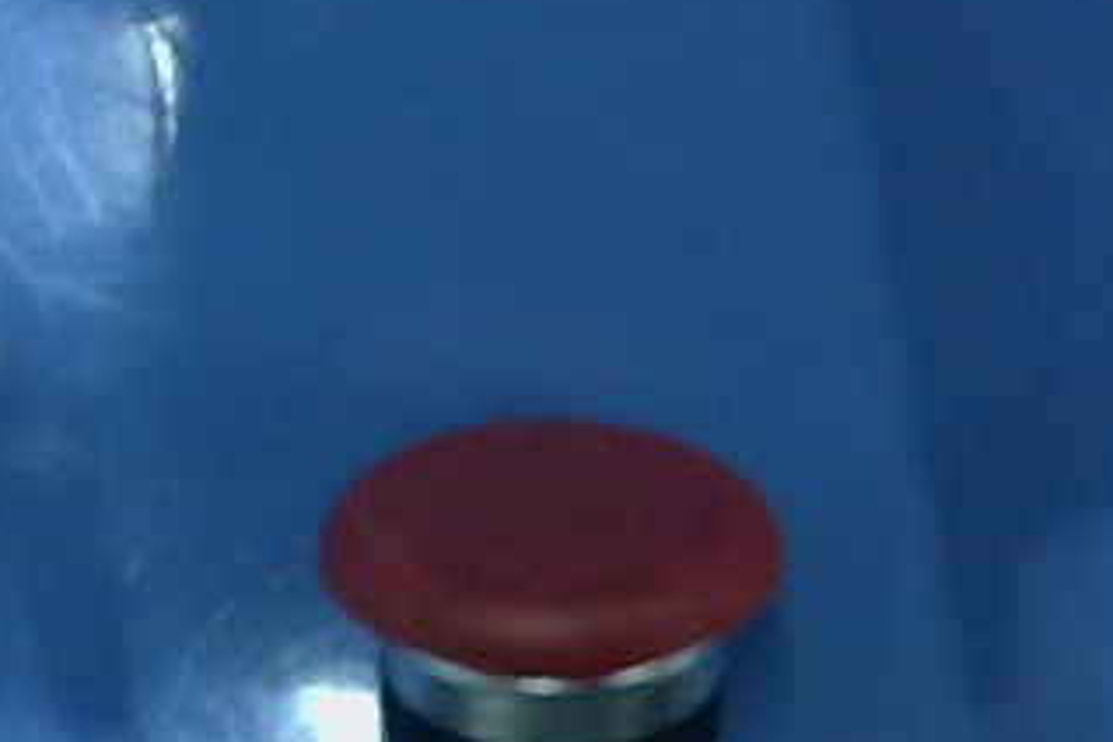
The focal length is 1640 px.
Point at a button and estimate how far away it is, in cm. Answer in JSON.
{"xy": [554, 544], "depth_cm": 14.6}
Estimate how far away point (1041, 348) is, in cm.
17.4
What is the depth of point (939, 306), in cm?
17.1
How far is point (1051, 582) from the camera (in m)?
0.184
